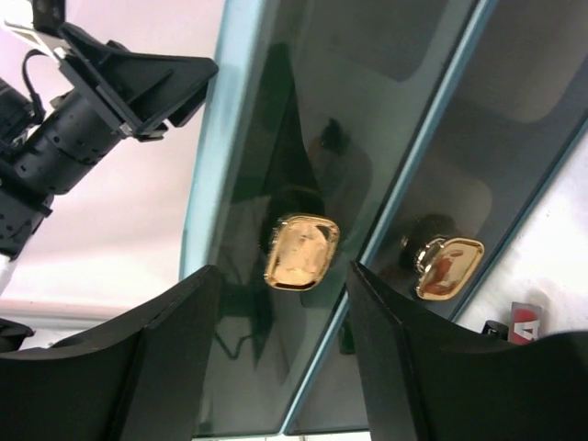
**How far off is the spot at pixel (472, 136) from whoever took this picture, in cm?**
Roughly 16.2 cm from the viewpoint.

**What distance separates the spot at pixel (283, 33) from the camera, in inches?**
5.0 in.

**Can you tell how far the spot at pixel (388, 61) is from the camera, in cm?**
13.8 cm.

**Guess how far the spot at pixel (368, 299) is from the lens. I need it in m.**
Looks like 0.105 m.

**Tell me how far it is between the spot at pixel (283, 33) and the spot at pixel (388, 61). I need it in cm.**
Around 4.2 cm.

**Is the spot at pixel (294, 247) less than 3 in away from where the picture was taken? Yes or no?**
no

